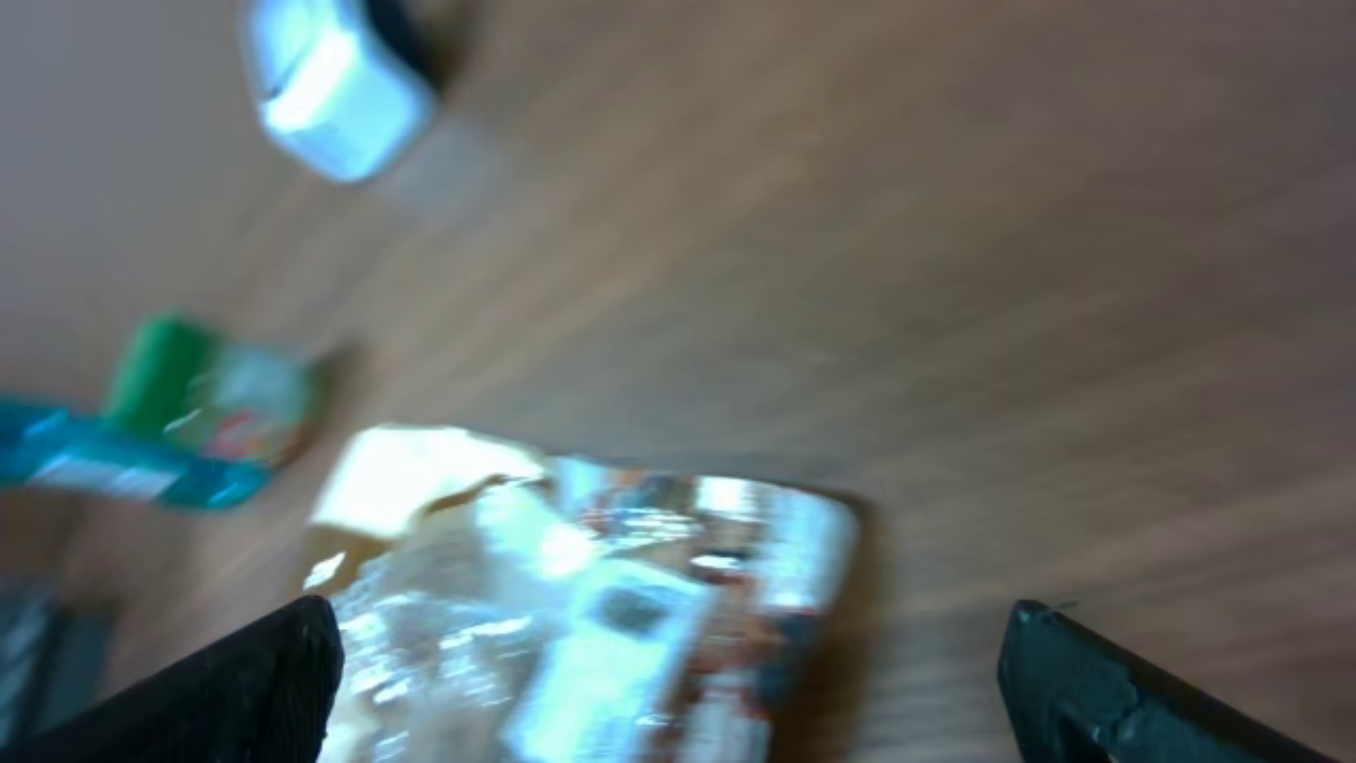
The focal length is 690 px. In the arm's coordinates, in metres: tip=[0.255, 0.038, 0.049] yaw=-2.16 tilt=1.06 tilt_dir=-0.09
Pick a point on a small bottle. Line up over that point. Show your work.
Small bottle: at (64, 452)
Going straight down, the gripper lands at: (872, 657)
Error right in the picture: about -0.401 m
Error up in the picture: about 0.109 m
Picture right, in the arm's axes = (cos(yaw), sin(yaw)) = (cos(-2.16), sin(-2.16)) = (-0.556, -0.831)
Picture up, in the arm's axes = (-sin(yaw), cos(yaw)) = (0.831, -0.556)
Move = error right * picture right + error up * picture up = -0.401 * (-0.556, -0.831) + 0.109 * (0.831, -0.556) = (0.314, 0.273) m
Goal = tip + move = (0.255, 0.038) + (0.314, 0.273) = (0.569, 0.311) m
Length of the move = sqrt(0.314^2 + 0.273^2) = 0.416 m
Lined up before moving (within 0.02 m)? 0.416 >= 0.02, so no
